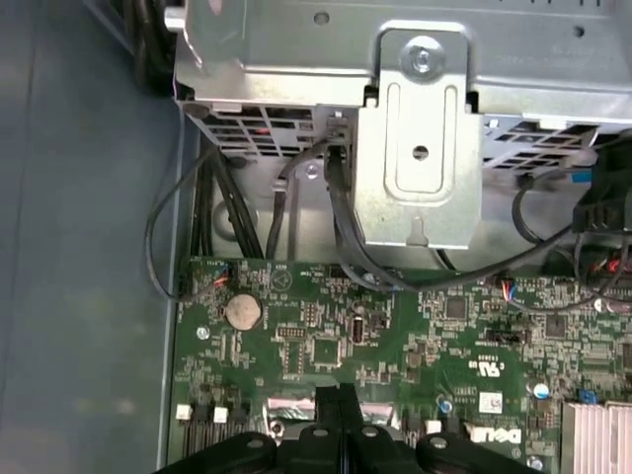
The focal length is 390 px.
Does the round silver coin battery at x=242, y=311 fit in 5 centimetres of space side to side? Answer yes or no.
yes
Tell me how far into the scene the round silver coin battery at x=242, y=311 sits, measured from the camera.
approximately 22 centimetres
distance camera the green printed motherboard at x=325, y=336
approximately 23 centimetres
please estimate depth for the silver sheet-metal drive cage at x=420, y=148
approximately 15 centimetres
